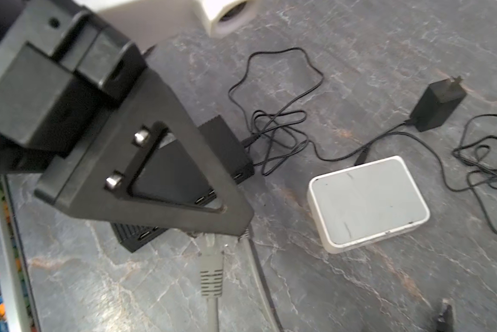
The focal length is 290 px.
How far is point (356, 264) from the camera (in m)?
0.273
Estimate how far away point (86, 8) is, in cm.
9.4
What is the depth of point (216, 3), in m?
0.131
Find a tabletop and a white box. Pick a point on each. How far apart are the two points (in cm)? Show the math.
Tabletop: pixel (481, 316), depth ≈ 25.7 cm
White box: pixel (368, 203), depth ≈ 27.6 cm
Offset across the image ≈ 13.4 cm
Depth offset = 27.6 - 25.7 = 1.9 cm
Total distance = √(offset across the image² + depth offset²) = √(13.4² + 1.9²) = 13.5 cm
